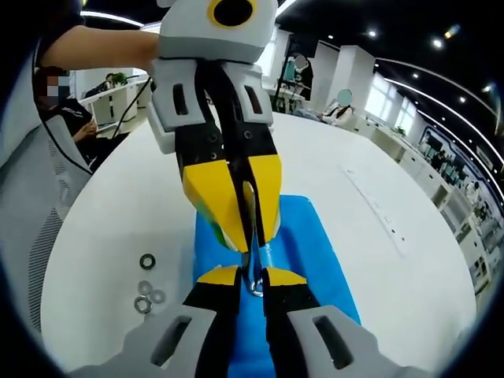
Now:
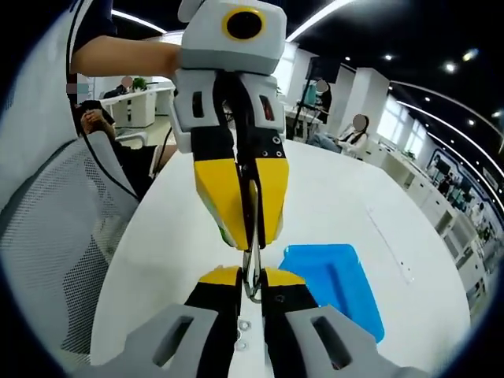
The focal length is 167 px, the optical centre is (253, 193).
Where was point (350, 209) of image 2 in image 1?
[321, 170]
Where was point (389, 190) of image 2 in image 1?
[374, 157]
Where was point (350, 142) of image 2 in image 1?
[335, 117]
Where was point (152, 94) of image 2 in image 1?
[132, 88]
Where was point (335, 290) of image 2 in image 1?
[289, 263]
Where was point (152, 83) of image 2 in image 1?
[132, 77]
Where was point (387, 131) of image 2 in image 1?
[376, 109]
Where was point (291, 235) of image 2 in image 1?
hidden
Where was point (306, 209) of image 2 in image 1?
hidden
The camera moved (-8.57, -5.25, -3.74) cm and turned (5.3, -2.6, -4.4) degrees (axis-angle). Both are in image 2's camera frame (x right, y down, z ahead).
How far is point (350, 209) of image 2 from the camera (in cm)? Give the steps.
Same point in image 1: (321, 170)
Lens distortion: too large to triangulate
Depth: about 39.9 cm
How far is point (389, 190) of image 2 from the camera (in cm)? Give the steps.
Same point in image 1: (374, 157)
Lens distortion: too large to triangulate
Depth: about 61.2 cm
